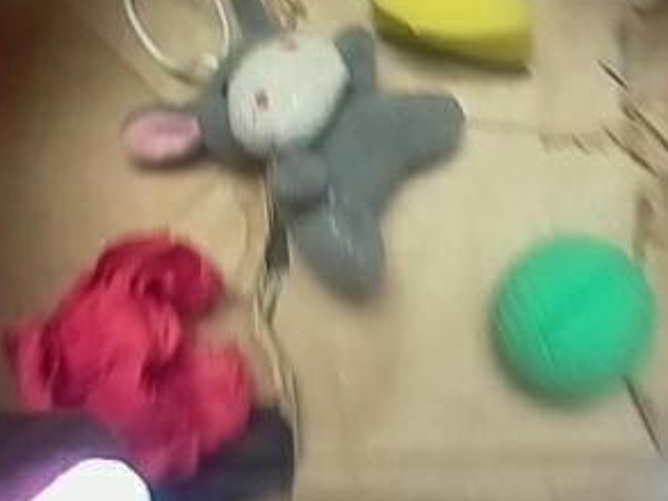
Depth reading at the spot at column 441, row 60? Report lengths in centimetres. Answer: 21.3 centimetres
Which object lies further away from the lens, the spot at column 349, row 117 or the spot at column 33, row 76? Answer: the spot at column 33, row 76
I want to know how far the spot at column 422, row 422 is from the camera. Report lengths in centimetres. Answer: 20.2 centimetres
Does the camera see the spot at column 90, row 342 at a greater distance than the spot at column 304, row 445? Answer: no
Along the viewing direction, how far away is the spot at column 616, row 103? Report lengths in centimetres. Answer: 20.8 centimetres
